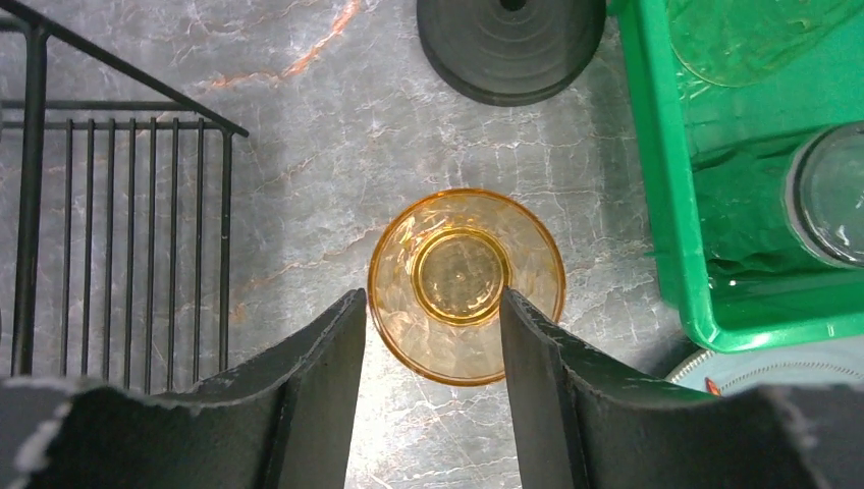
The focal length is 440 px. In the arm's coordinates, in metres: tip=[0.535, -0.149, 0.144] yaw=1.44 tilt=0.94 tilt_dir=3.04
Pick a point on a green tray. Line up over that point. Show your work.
Green tray: at (694, 116)
Going straight down, the gripper lands at: (435, 297)
Offset right in the picture ≈ 0.157 m
Offset up in the picture ≈ 0.106 m
Picture right, in the arm's axes = (cos(yaw), sin(yaw)) = (cos(1.44), sin(1.44)) = (0.130, 0.991)
Picture up, in the arm's axes = (-sin(yaw), cos(yaw)) = (-0.991, 0.130)
Move = offset right × picture right + offset up × picture up = 0.157 × (0.130, 0.991) + 0.106 × (-0.991, 0.130) = (-0.085, 0.169) m
New position = tip + move = (0.535, -0.149) + (-0.085, 0.169) = (0.450, 0.020) m
Length of the move = √((-0.085)² + 0.169²) = 0.189 m
Lined up before the move (within 0.02 m)? 0.189 ≥ 0.02, so no
